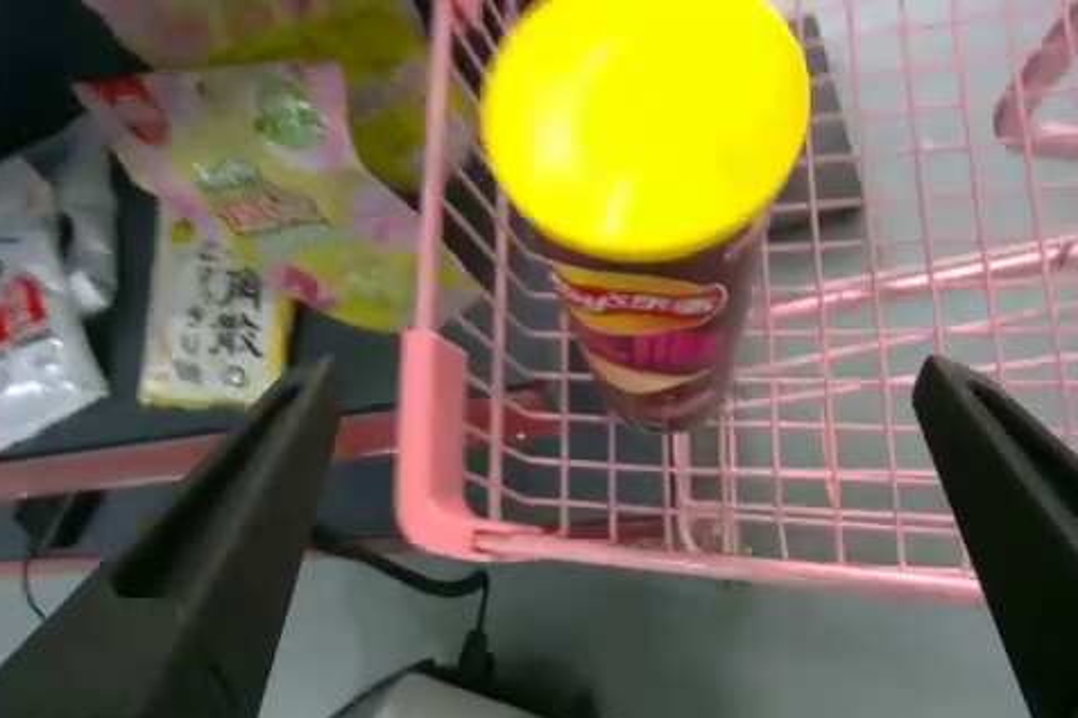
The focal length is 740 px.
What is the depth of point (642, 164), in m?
0.151
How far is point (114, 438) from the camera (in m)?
0.601
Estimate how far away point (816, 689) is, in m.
0.870
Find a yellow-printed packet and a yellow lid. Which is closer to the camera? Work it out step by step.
Yellow-printed packet: pixel (232, 134), depth ≈ 38.2 cm
Yellow lid: pixel (648, 91), depth ≈ 15.3 cm
Compare the depths: 15.3 < 38.2
Closer: yellow lid
